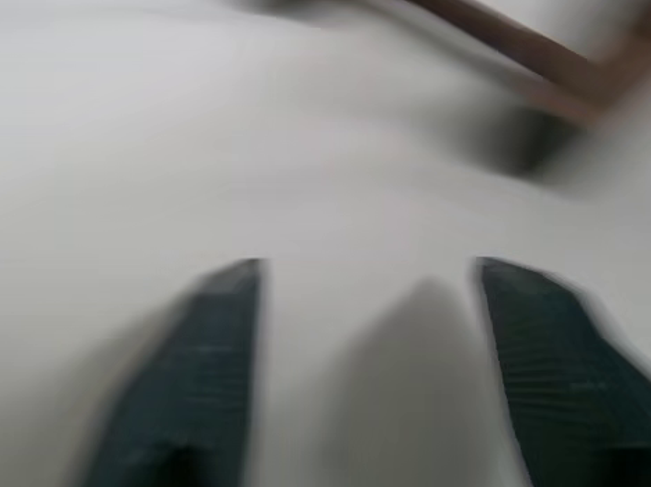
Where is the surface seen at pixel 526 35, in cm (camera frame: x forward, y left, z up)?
(15.0, -5.6, 5.8)

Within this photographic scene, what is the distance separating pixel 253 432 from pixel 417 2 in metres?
0.14

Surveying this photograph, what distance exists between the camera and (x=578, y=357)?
0.07 m

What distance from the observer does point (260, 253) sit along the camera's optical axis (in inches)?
4.48

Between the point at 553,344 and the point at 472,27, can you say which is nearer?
the point at 553,344

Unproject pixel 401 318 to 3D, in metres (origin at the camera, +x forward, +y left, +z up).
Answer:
(0.107, -0.015, -0.015)

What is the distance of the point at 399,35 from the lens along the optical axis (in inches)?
6.94

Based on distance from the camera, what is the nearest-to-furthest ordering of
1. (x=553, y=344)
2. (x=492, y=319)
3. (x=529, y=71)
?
(x=553, y=344) < (x=492, y=319) < (x=529, y=71)

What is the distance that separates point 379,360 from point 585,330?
1.49 inches

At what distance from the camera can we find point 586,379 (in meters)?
0.07

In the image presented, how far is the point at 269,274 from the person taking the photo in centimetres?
11.1

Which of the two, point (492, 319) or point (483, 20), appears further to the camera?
point (483, 20)

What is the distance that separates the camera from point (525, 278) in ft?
0.30

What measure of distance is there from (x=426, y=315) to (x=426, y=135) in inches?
2.30

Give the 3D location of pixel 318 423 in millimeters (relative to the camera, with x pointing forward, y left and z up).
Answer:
(92, 1, -30)

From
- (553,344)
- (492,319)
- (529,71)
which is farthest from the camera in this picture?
(529,71)

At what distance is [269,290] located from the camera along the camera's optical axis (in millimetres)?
108

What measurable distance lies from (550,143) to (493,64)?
0.145 ft

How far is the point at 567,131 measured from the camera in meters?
0.13

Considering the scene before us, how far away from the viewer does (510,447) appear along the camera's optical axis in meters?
0.09

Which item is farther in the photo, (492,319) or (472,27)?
(472,27)

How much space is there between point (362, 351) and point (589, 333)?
41 mm
